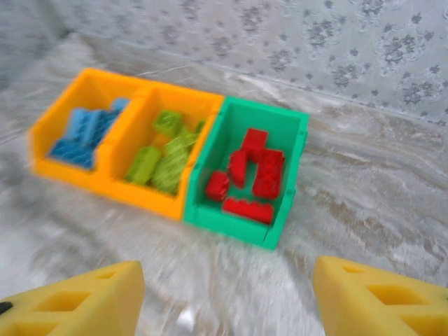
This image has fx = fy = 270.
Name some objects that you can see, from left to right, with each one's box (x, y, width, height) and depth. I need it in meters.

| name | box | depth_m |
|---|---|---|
| orange plastic bin | [30, 68, 120, 127] | 0.454 |
| blue toy brick | [49, 139, 44, 31] | 0.392 |
| blue toy brick | [64, 108, 24, 33] | 0.422 |
| blue toy brick | [80, 110, 22, 38] | 0.417 |
| blue toy brick | [91, 111, 27, 37] | 0.430 |
| orange plastic bin | [99, 82, 126, 138] | 0.390 |
| blue toy brick | [111, 98, 19, 15] | 0.455 |
| lime green toy brick | [125, 146, 37, 39] | 0.384 |
| lime green toy brick | [151, 148, 37, 47] | 0.399 |
| lime green toy brick | [153, 110, 30, 28] | 0.413 |
| lime green toy brick | [164, 136, 24, 20] | 0.414 |
| lime green toy brick | [178, 125, 21, 25] | 0.426 |
| green plastic bin | [184, 97, 125, 152] | 0.383 |
| lime green toy brick | [195, 120, 11, 14] | 0.436 |
| red toy brick | [205, 171, 25, 31] | 0.367 |
| red toy brick | [222, 197, 52, 28] | 0.348 |
| red toy brick | [228, 150, 20, 38] | 0.387 |
| red toy brick | [241, 128, 27, 34] | 0.405 |
| red toy brick | [252, 149, 33, 51] | 0.370 |

